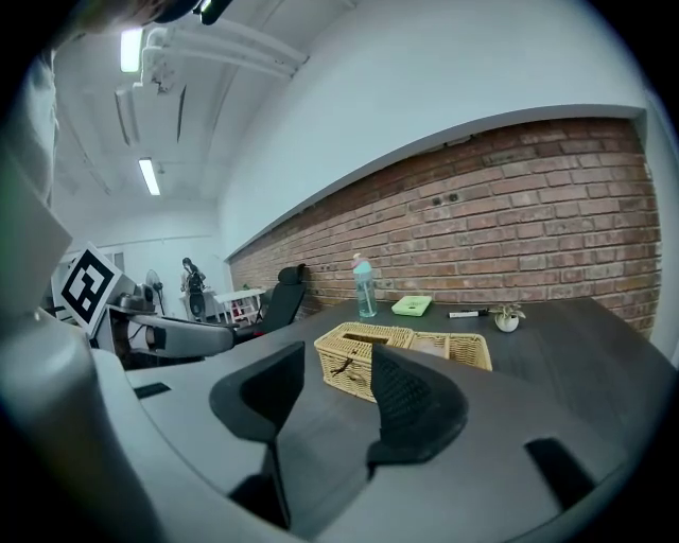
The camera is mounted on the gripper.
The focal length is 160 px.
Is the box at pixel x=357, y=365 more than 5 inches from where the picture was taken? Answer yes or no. yes
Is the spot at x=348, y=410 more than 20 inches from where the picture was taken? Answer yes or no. no
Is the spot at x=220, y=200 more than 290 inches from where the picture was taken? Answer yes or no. no
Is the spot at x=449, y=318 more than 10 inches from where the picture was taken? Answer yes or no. yes
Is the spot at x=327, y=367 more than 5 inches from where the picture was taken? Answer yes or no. yes
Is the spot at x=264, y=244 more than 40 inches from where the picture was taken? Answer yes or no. yes
